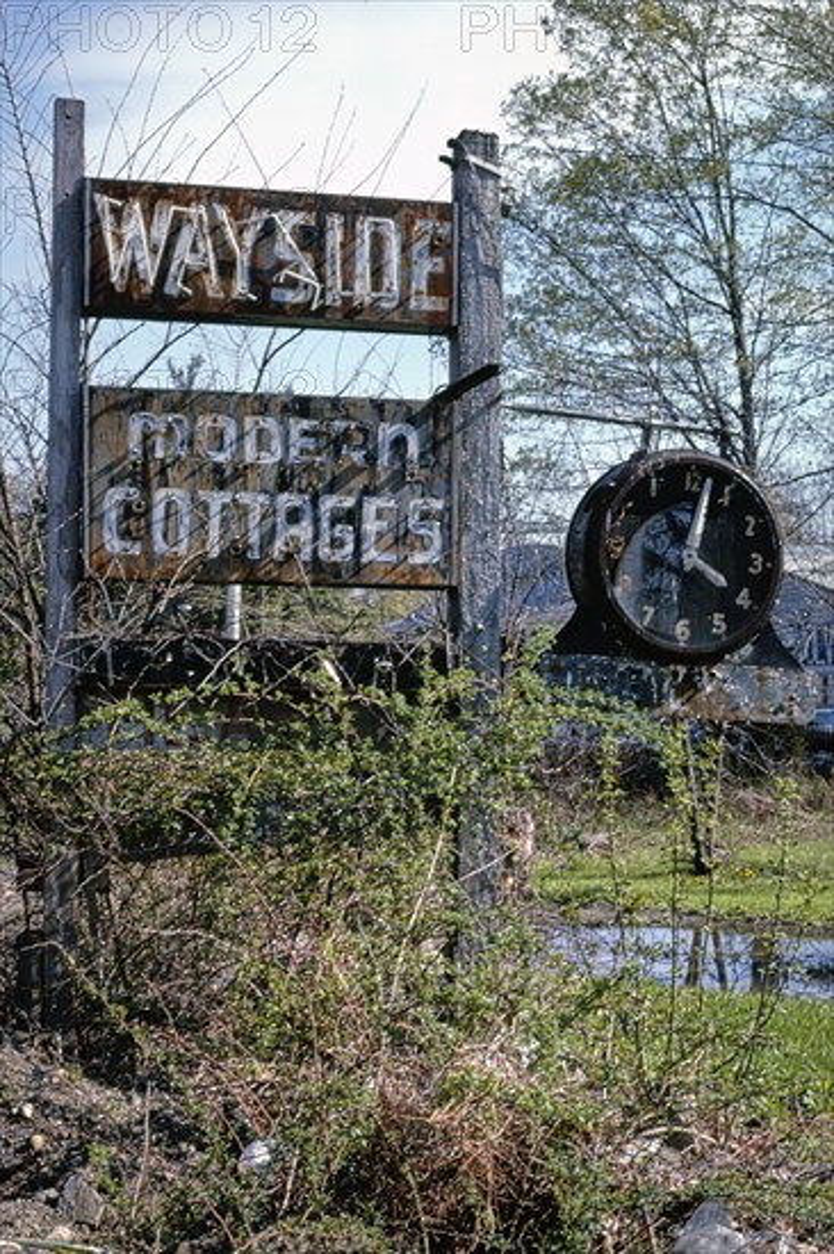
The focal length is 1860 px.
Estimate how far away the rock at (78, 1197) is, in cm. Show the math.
Edge pixels: (80, 1172), (80, 1226)
Actual span ≈ 15.6 cm
Apparent span = 1226 - 1172 = 54 px
Distance = focal length × actual span / apparent span = 1860 × 15.6 / 54 = 537.3 cm
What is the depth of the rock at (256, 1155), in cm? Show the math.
Edge pixels: (239, 1157), (274, 1157)
Actual span ≈ 10.1 cm
Apparent span = 274 - 239 = 35 px
Distance = focal length × actual span / apparent span = 1860 × 10.1 / 35 = 536.7 cm
